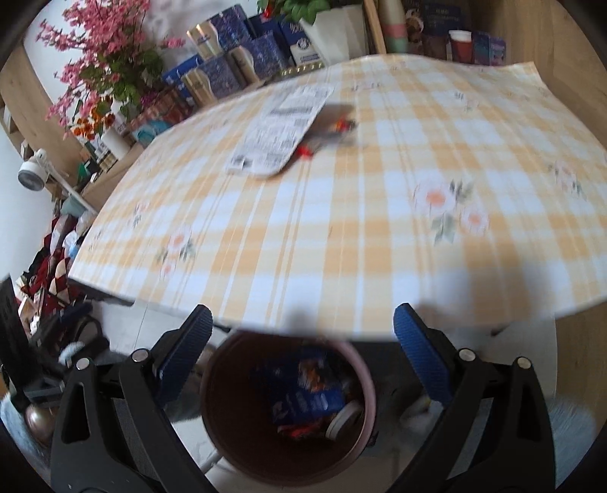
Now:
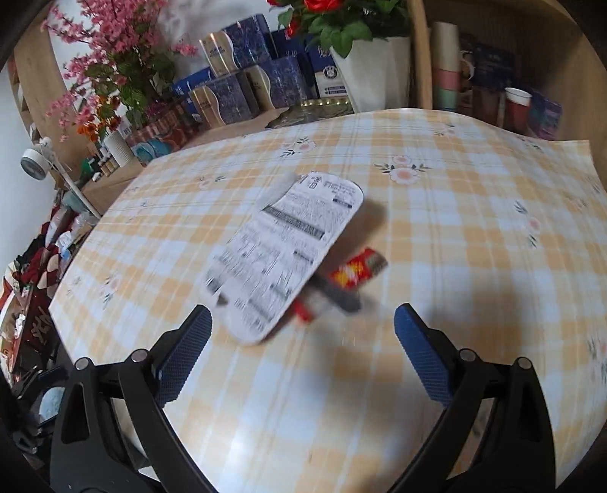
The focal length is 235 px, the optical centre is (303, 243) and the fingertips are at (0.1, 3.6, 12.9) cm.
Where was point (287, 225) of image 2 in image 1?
[287, 114]
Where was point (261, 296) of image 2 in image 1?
[276, 149]
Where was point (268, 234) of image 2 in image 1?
[275, 123]
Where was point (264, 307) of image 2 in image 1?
[279, 152]
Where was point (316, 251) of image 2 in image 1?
[309, 116]
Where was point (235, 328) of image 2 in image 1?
[259, 171]
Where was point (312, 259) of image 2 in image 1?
[307, 120]
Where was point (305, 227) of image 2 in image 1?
[299, 110]
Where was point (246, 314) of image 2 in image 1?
[267, 162]
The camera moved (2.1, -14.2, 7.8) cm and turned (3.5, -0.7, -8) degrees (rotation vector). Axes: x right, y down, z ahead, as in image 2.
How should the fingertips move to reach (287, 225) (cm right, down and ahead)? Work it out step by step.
Same point in image 1: (287, 114)
Lens distortion: too large to triangulate
Estimated depth ≈ 21.3 cm
Right of the camera = (x - centre x) × depth / focal length = (287 - 303) × 21.3 / 235 = -1.5 cm
Down from the camera = (y - centre y) × depth / focal length = (225 - 243) × 21.3 / 235 = -1.6 cm
From the fingertips = (right, down, depth) - fingertips = (-1.5, -1.6, 21.3) - (0.1, 3.6, 12.9) = (-1.6, -5.2, 8.4) cm
Between the fingers? no
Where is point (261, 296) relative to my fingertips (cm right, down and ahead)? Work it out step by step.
Same point in image 1: (276, 149)
Lens distortion: too large to triangulate
Estimated depth ≈ 18.8 cm
Right of the camera ≈ -3.5 cm
Down from the camera ≈ 4.4 cm
From the fingertips = (right, down, depth) - fingertips = (-3.5, 4.4, 18.8) - (0.1, 3.6, 12.9) = (-3.6, 0.8, 5.9) cm
Between the fingers? no
